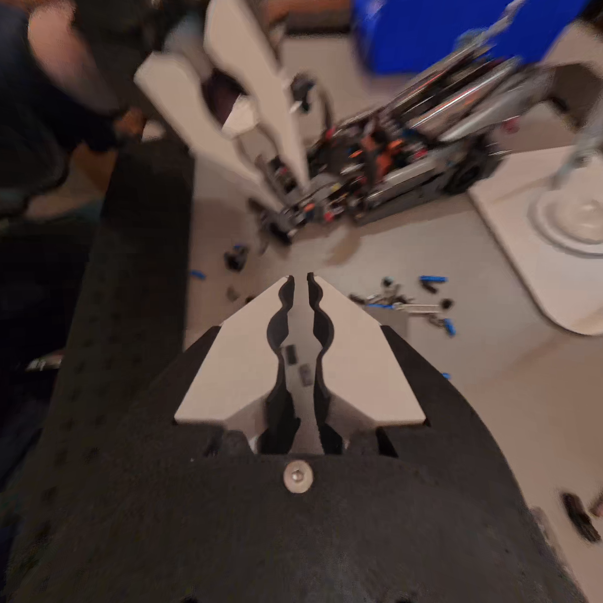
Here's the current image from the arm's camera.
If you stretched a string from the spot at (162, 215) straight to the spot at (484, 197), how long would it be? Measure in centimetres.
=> approximately 35.8 centimetres
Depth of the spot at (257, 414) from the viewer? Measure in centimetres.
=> approximately 6.8 centimetres
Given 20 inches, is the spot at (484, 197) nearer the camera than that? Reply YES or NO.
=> YES
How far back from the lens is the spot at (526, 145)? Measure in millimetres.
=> approximately 323 millimetres
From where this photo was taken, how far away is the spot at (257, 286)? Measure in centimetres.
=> approximately 25.4 centimetres
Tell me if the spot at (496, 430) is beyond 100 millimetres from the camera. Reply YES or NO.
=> YES
